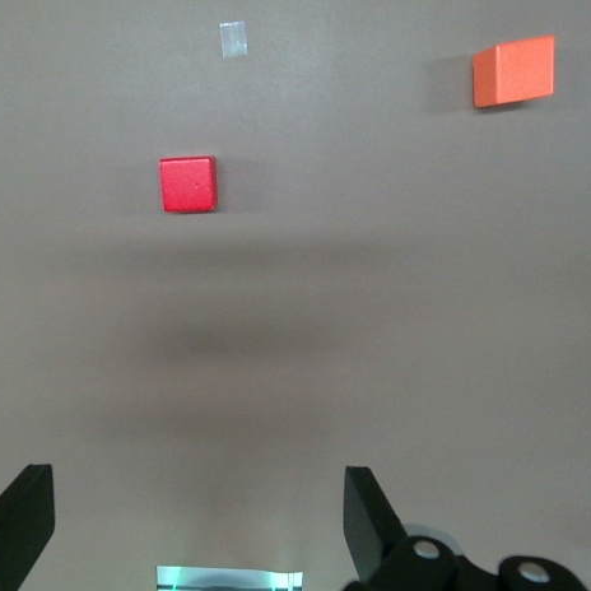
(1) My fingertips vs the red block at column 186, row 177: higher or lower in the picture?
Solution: In the picture, the fingertips appear lower than the red block at column 186, row 177.
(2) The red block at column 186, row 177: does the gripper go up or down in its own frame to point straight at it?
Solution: You'd move up.
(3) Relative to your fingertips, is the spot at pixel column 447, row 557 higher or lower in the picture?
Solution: In the picture, the spot at pixel column 447, row 557 appears lower than the fingertips.
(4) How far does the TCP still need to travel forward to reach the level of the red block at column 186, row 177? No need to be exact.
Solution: 0.32 m from the fingertips.
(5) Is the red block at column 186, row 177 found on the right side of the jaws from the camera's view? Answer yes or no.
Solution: no
